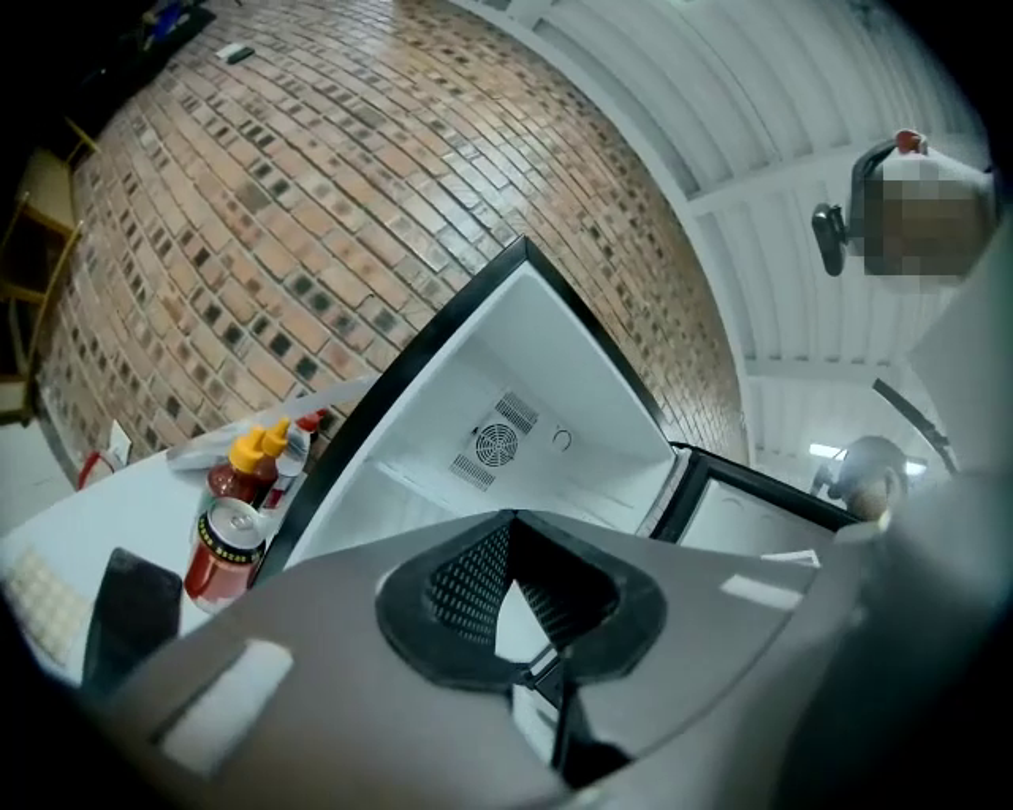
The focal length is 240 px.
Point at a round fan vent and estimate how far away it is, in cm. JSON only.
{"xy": [497, 440], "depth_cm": 43.2}
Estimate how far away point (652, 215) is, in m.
0.798
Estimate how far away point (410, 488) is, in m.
0.381
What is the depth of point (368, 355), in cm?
45.5
